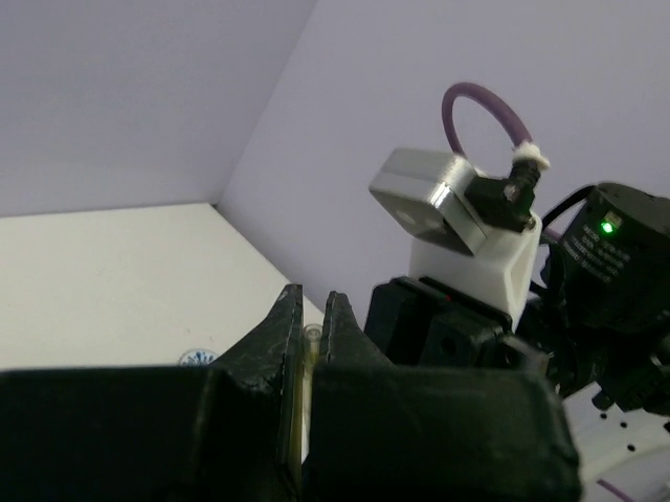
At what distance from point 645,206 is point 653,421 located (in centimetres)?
35.3

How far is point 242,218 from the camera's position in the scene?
97.9 cm

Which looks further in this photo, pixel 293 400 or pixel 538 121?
pixel 538 121

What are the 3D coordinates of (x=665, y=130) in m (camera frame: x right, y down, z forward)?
(0.461, -0.174, 0.568)

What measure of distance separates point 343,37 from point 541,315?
732 millimetres

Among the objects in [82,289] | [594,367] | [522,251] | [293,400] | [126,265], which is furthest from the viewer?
[126,265]

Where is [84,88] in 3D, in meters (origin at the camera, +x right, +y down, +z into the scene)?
(-0.349, -0.232, 0.567)

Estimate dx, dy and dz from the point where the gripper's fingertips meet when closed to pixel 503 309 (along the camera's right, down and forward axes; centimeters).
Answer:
(7.2, 0.5, 1.2)

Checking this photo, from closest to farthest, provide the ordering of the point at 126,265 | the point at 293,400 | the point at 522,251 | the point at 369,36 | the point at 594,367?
the point at 293,400 < the point at 522,251 < the point at 594,367 < the point at 126,265 < the point at 369,36

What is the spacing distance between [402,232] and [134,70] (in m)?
0.519

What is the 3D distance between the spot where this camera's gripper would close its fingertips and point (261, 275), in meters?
0.675

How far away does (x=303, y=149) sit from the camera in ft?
2.846

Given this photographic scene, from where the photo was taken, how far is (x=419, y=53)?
720 millimetres

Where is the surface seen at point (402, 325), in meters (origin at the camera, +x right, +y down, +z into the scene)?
(0.029, 0.031, 0.177)

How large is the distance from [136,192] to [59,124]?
8.20 inches

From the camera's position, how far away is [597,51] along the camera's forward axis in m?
0.592

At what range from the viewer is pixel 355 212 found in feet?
2.730

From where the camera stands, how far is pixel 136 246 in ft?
2.240

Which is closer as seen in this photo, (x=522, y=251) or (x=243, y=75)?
(x=522, y=251)

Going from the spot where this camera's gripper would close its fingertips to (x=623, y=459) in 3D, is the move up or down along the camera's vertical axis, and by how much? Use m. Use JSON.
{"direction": "down", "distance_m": 0.193}

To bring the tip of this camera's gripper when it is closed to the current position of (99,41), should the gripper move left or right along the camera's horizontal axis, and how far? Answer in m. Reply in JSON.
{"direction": "left", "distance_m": 0.306}

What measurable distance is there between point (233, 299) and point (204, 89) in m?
0.377

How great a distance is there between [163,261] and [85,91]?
27.6 centimetres

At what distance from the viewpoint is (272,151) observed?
0.906m

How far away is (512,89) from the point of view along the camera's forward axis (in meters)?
0.656

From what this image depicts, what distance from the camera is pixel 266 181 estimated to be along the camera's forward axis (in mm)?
928

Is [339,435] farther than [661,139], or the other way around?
[661,139]
